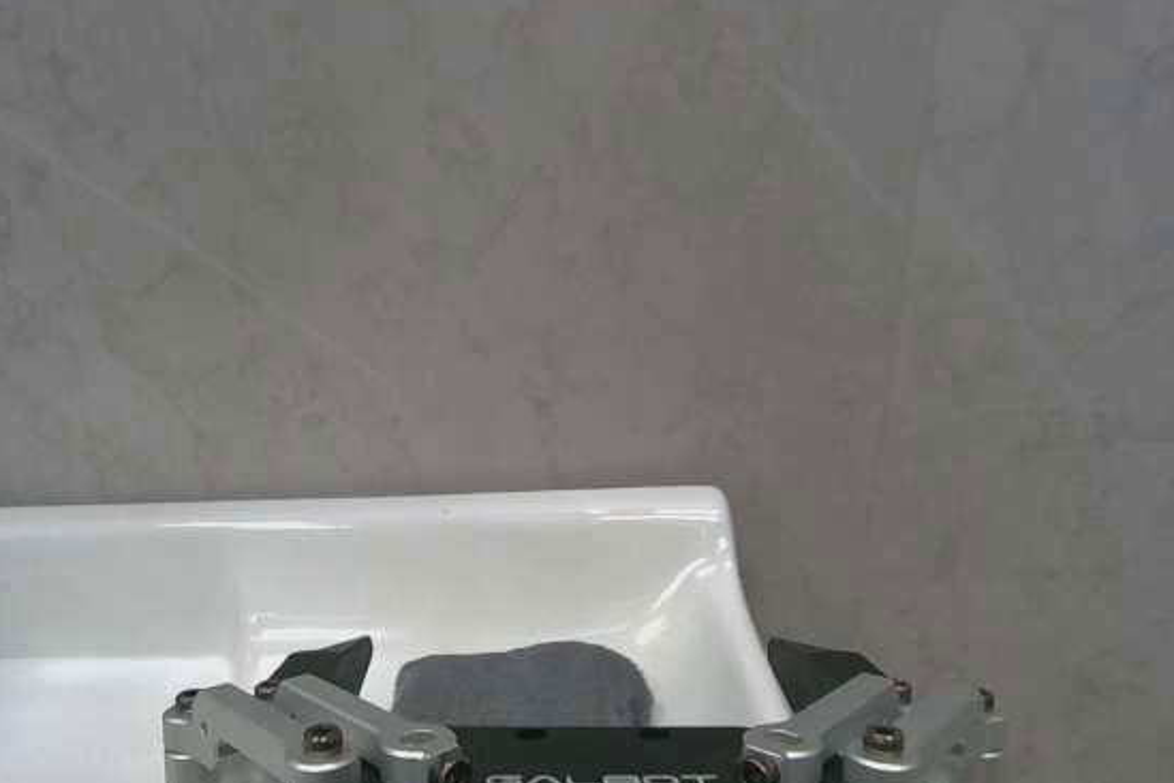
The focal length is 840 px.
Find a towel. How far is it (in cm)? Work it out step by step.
Position in the image: (520, 685)
Edges: (396, 687), (646, 682)
Size in pixels = √((646 - 396)² + (687 - 682)²) = 250 px
Physical size ≈ 9.3 cm
Distance from the camera = focal length × physical size / size in pixels = 840 × 9.3 / 250 = 31.2 cm
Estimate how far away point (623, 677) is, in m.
0.302
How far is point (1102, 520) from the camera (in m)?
0.403
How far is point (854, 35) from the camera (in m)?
0.313
